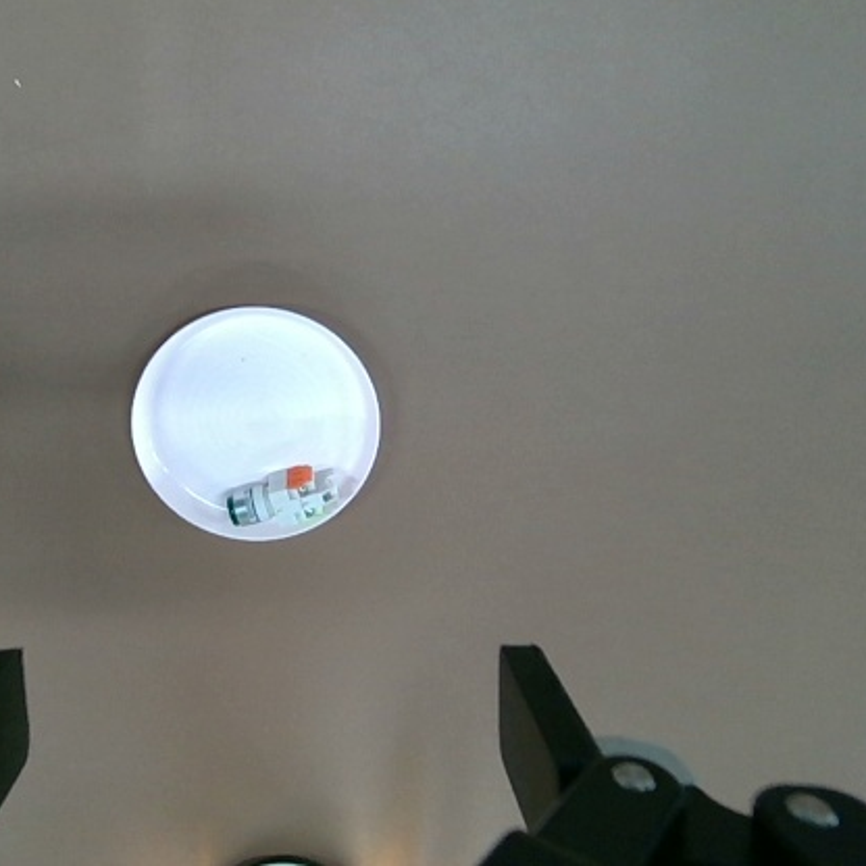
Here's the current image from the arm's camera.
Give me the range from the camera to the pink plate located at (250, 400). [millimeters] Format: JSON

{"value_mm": 609}

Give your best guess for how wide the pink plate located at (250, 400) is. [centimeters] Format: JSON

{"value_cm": 18.2}

